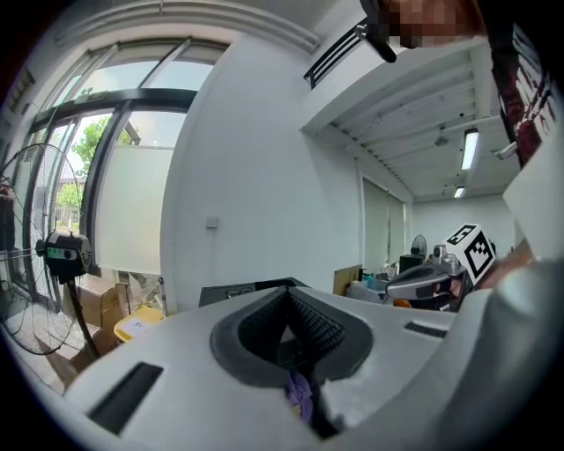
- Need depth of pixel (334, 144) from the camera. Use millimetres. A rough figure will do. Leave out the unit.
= 1644
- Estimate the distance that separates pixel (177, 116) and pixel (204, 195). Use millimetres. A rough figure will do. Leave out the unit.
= 1151
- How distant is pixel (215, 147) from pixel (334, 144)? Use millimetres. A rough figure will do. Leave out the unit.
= 1526
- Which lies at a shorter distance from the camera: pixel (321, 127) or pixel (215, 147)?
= pixel (215, 147)
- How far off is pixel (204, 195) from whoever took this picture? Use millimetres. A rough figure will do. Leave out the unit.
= 902
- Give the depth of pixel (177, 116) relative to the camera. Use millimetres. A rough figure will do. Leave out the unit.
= 1011
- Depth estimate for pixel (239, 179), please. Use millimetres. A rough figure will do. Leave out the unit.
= 1035
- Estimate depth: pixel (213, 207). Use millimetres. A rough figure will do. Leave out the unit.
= 936
